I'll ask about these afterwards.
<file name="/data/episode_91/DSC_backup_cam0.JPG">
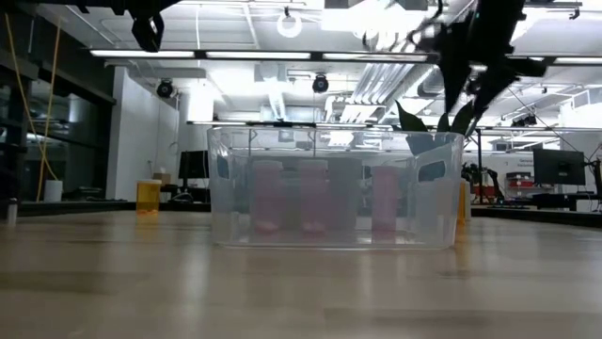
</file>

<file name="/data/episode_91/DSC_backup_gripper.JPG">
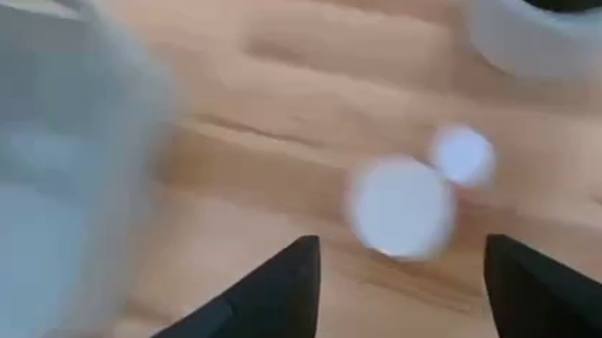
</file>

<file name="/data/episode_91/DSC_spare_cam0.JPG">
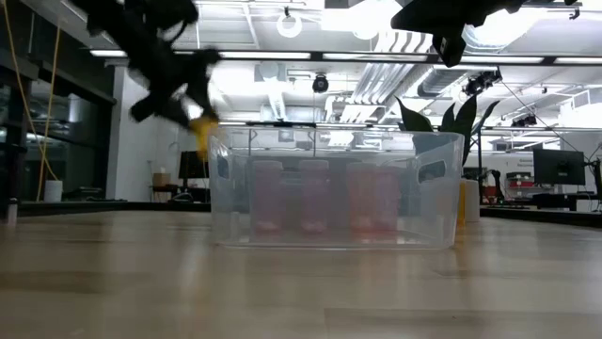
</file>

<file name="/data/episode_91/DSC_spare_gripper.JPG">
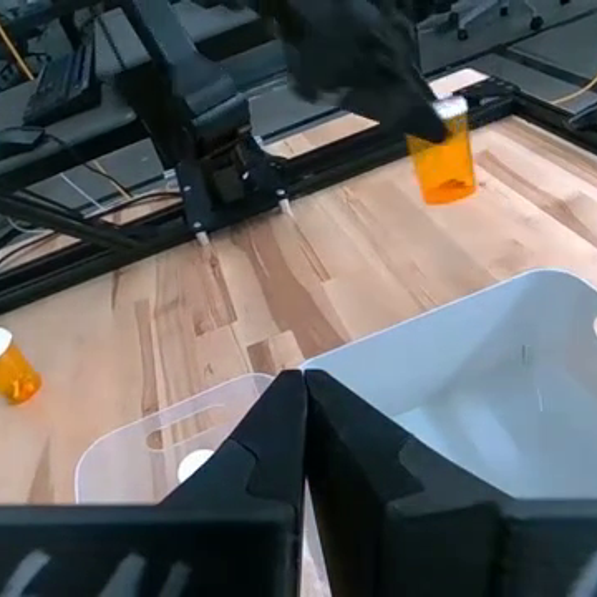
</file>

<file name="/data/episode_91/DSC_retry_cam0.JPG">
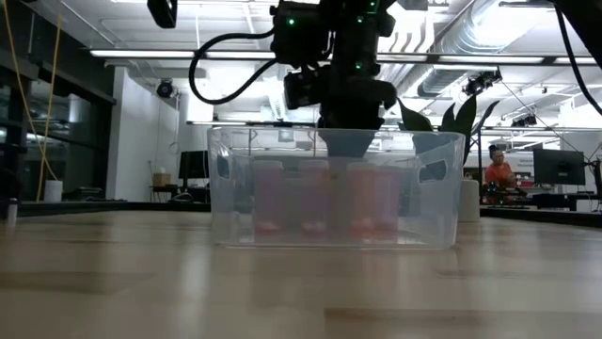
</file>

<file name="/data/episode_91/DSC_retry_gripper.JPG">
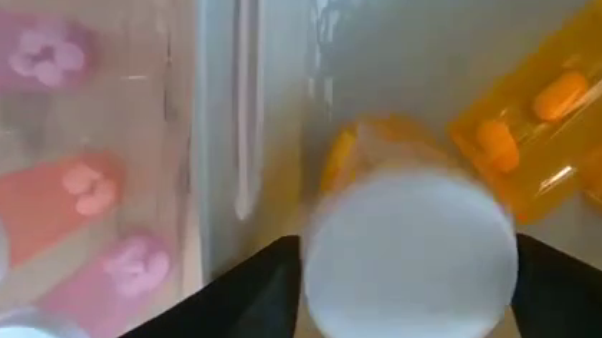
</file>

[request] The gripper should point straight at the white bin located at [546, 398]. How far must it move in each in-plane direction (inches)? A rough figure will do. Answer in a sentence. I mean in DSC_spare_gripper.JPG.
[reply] Correction is 7 in to the right and 5 in down.
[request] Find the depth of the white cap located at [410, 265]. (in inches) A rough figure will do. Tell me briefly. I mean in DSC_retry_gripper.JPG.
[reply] Approximately 3 in.
